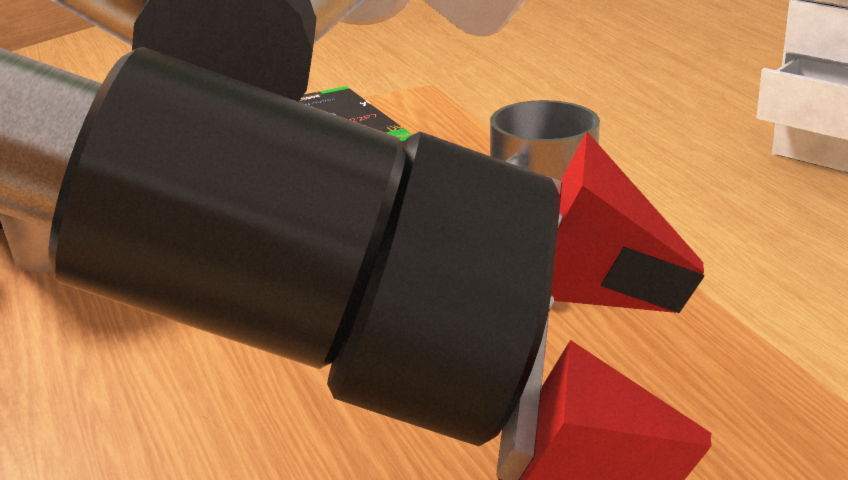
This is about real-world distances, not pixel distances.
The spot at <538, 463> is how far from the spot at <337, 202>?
3.2 inches

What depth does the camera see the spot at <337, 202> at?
11.6 inches

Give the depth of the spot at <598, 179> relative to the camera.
13.7 inches

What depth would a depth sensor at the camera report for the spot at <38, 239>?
28.5 inches

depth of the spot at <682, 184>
102.6 inches

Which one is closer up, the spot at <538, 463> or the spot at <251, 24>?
the spot at <538, 463>

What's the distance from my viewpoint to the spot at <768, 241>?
92.9 inches

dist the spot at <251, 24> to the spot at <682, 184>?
91.8 inches

